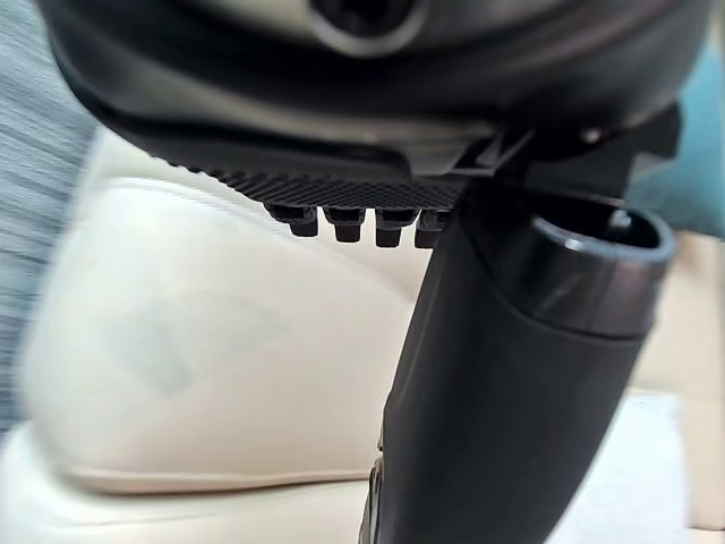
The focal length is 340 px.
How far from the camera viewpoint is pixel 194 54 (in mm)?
41

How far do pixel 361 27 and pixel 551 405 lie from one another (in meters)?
0.056

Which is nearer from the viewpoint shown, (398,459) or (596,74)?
(596,74)

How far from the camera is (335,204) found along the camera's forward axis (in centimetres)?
7.9

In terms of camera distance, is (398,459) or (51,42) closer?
(51,42)

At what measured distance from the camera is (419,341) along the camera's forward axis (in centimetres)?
6.5

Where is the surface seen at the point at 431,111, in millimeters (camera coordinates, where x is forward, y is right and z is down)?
(45, 7, -24)

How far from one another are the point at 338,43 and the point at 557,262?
1.46 inches

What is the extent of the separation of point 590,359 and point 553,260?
0.016 meters

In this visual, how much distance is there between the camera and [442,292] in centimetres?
5.8

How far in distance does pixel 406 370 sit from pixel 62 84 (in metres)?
0.246

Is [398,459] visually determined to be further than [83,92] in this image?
Yes

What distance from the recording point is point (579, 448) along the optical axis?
0.178 feet

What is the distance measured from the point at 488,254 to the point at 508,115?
1.9 cm

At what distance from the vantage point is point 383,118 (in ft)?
0.150

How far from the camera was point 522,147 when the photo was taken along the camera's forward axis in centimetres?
4.9

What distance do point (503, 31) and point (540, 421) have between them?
2.07 inches

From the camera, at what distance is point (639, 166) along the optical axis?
49 millimetres

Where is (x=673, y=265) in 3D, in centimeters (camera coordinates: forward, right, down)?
(71.8, 63.7, -5.5)

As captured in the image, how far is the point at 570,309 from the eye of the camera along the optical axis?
4.5 centimetres

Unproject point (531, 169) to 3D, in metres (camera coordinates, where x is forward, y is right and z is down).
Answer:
(0.050, 0.023, -0.018)
